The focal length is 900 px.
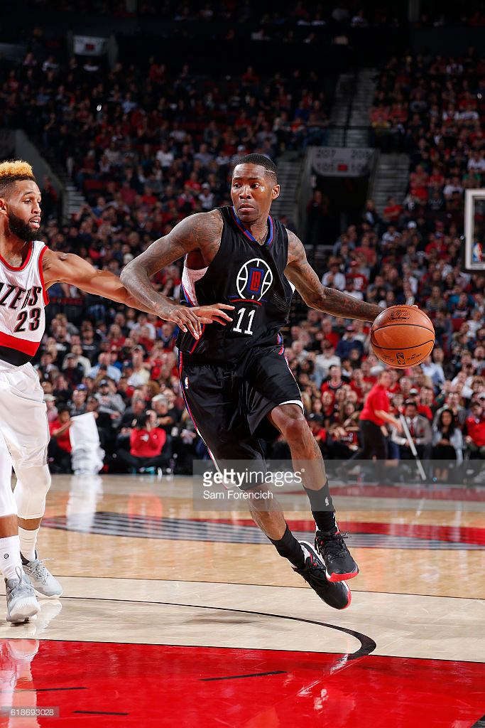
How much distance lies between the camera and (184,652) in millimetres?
3865

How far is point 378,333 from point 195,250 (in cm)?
106

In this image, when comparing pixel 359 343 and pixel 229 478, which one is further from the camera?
pixel 359 343

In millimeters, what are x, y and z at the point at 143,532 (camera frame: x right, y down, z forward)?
(-844, 1437, 7738)

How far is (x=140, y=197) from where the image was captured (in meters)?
19.3

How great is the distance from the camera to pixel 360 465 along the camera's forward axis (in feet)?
40.7

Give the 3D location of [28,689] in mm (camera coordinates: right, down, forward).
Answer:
(-772, 1170, 3258)

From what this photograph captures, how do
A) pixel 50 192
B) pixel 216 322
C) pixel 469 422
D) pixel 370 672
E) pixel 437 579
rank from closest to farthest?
pixel 370 672, pixel 216 322, pixel 437 579, pixel 469 422, pixel 50 192

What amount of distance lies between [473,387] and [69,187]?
37.4 feet

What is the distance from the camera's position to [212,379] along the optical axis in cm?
461

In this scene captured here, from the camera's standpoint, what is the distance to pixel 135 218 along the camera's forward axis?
61.1 ft

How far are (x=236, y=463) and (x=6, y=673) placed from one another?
1.59 meters

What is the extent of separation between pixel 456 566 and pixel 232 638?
253 centimetres

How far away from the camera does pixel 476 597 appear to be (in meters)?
5.08

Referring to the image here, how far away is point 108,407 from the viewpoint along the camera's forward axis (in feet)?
43.9

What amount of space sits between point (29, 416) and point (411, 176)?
16.1 m

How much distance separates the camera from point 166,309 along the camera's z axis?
13.6 ft

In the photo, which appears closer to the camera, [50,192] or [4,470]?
[4,470]

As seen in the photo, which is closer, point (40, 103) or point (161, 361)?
point (161, 361)

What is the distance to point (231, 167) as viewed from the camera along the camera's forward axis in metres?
20.0

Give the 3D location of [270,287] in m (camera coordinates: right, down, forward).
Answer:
(0.15, -0.39, 4.66)

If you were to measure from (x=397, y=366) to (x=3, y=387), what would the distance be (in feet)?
6.84

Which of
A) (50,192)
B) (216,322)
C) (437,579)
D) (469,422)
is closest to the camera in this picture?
(216,322)
